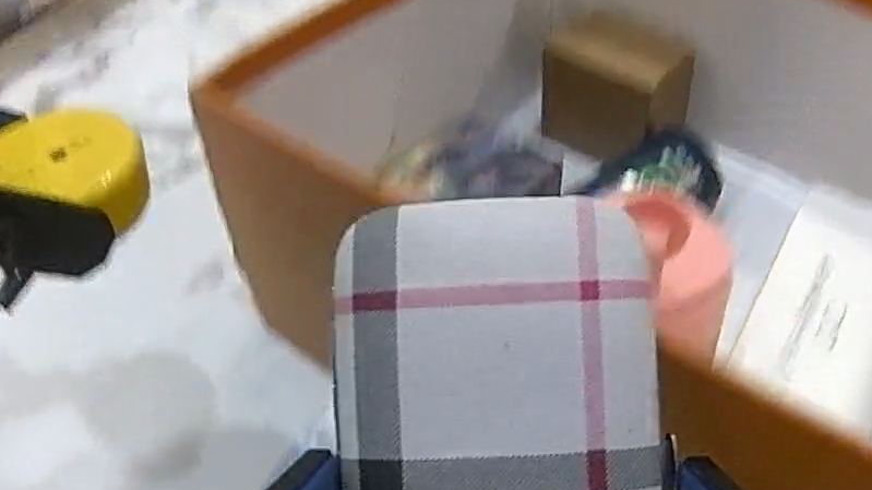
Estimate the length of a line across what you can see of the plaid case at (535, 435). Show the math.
True size ≈ 5.0 cm
Endpoints: (338, 443), (658, 431)
Size in the image = √((658 − 338)² + (443 − 431)²) = 320 px
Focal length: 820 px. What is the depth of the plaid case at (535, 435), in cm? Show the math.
Distance from the camera = focal length × true size ÷ size in the image = 820 × 5.0 ÷ 320 = 12.8 cm
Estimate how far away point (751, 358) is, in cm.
27.1
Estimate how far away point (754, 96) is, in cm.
35.5
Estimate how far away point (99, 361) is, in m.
0.31
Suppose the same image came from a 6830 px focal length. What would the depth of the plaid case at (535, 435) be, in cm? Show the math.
Distance from the camera = focal length × true size ÷ size in the image = 6830 × 5.0 ÷ 320 = 106.7 cm
